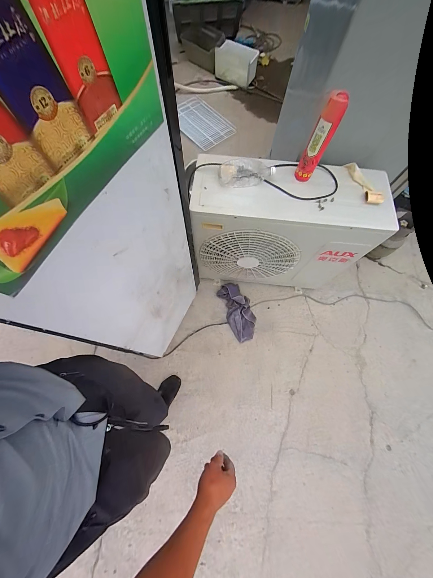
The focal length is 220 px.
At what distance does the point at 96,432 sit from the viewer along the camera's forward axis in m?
0.415

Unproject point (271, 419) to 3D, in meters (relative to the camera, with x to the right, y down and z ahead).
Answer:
(0.306, 0.726, 1.219)

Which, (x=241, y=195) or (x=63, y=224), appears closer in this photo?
(x=63, y=224)

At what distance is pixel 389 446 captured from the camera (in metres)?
1.188

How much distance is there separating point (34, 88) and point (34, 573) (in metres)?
0.598

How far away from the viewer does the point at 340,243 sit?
932 millimetres

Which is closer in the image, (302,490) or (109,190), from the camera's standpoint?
(109,190)

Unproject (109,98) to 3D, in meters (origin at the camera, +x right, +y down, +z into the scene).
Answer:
(-0.146, -0.259, 0.298)

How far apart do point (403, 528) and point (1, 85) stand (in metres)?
2.001

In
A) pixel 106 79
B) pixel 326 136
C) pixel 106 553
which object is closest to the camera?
pixel 106 79

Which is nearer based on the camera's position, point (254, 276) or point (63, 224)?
point (63, 224)

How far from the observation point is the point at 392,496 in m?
1.125

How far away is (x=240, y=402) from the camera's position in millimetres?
1244

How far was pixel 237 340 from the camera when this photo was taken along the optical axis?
1337 millimetres

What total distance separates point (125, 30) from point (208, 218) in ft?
1.701

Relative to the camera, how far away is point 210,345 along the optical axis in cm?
132.9

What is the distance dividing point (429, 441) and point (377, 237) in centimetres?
121.8

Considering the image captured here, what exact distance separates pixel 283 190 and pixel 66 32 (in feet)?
2.516

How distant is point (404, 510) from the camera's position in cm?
110.6

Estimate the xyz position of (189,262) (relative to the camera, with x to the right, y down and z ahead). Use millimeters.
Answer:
(-120, -117, 965)

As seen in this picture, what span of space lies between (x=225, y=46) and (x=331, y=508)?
3.438 m

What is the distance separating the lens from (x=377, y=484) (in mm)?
1154

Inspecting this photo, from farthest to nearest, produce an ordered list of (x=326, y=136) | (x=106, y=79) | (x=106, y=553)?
(x=106, y=553) > (x=326, y=136) > (x=106, y=79)
